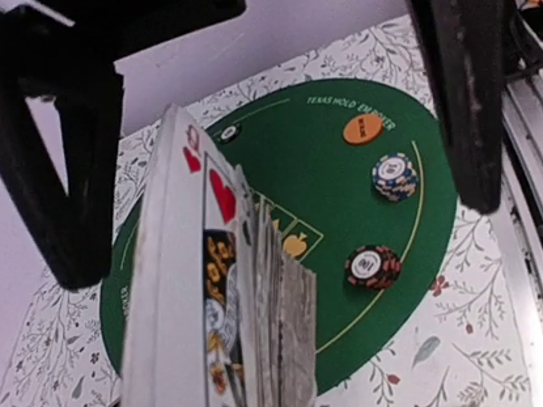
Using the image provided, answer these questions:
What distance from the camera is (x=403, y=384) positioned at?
0.310m

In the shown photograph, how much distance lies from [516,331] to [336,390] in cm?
14.8

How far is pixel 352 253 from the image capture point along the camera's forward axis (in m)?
0.385

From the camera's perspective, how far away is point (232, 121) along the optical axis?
0.689 m

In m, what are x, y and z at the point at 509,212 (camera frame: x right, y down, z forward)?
(0.220, 0.009, 0.373)

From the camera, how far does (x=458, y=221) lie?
0.372m

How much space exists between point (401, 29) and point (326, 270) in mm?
410

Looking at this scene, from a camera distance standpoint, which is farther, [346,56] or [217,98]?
[217,98]

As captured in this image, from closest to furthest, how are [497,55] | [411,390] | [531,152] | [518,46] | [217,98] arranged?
1. [497,55]
2. [411,390]
3. [531,152]
4. [518,46]
5. [217,98]

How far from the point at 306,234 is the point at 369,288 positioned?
0.102m

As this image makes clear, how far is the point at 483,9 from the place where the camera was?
0.066 m

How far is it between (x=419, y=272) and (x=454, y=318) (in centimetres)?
5.5

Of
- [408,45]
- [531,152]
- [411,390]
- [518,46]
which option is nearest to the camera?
[411,390]

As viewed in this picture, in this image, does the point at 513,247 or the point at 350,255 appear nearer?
the point at 513,247

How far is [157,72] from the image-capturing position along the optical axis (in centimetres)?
83.5

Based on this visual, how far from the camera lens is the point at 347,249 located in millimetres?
418

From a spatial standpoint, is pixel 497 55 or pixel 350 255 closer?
pixel 497 55

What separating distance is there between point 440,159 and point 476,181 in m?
0.374

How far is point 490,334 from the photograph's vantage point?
11.67 inches

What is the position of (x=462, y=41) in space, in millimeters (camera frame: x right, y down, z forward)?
(33, -28, 69)

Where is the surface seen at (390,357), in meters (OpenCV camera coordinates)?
(0.093, 0.122, 0.329)

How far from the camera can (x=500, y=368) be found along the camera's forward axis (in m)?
0.276

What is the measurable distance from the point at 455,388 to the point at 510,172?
21.5cm
